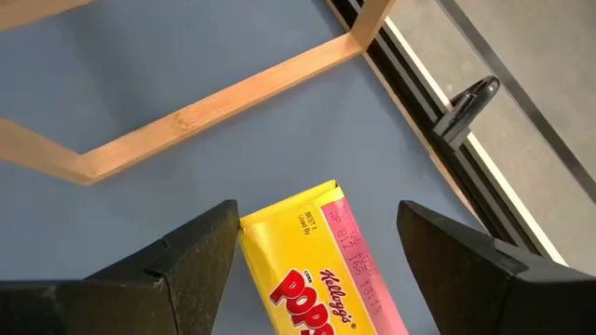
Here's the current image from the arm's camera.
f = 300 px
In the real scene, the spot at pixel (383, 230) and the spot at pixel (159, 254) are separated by 8.1 in, point to point.
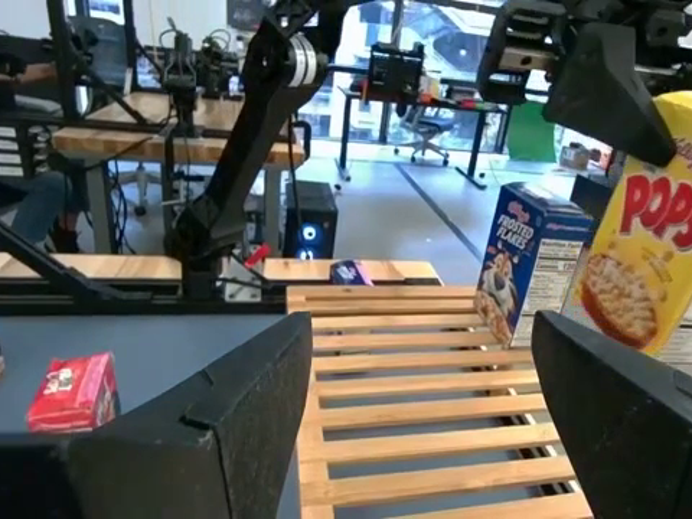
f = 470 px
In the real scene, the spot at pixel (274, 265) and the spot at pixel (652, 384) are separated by 30.0 in, point to point.
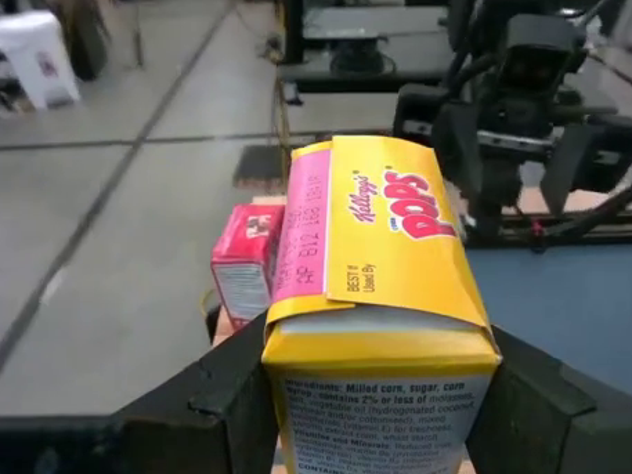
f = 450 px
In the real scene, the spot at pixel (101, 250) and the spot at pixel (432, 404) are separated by 92.1 in, point to point.
